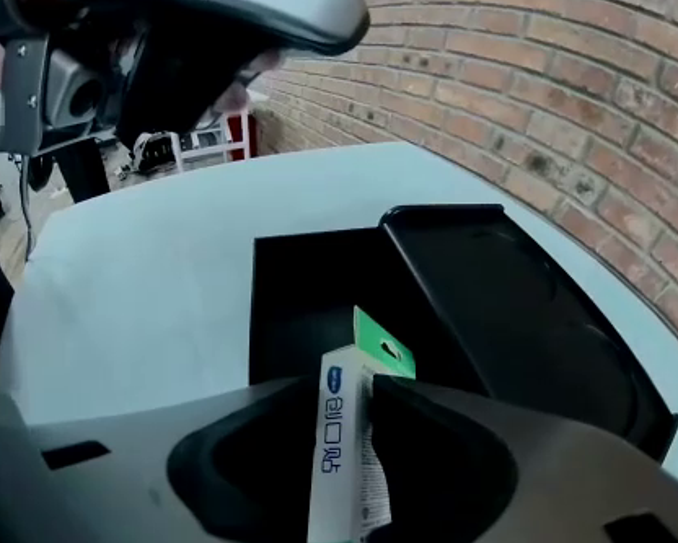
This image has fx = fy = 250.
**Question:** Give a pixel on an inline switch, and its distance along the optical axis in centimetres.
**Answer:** I can't tell, because I don't see any inline switch.

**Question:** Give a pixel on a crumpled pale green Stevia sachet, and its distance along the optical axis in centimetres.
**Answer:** I can't find the crumpled pale green Stevia sachet in this picture.

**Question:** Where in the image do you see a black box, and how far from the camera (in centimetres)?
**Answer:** (316, 299), 22.5 centimeters

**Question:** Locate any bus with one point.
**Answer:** I don't see any bus in this image.

